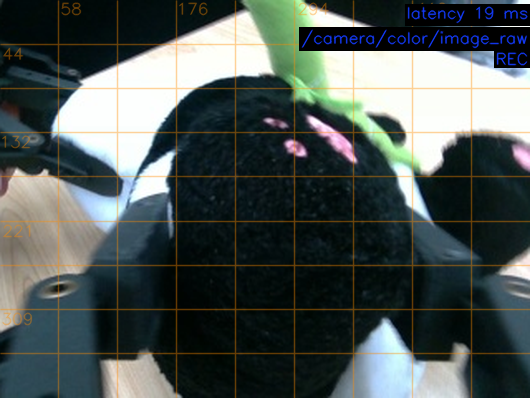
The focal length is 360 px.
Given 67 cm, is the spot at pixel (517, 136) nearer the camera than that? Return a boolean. true
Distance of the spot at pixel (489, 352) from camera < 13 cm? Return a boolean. true
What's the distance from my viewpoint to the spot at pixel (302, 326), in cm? around 7.1 cm
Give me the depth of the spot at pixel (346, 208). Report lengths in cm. around 6.7 cm
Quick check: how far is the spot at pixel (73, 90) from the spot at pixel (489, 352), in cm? around 22.6 cm
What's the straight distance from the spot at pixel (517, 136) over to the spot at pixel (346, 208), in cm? around 32.6 cm
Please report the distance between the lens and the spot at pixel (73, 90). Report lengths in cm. around 20.4 cm
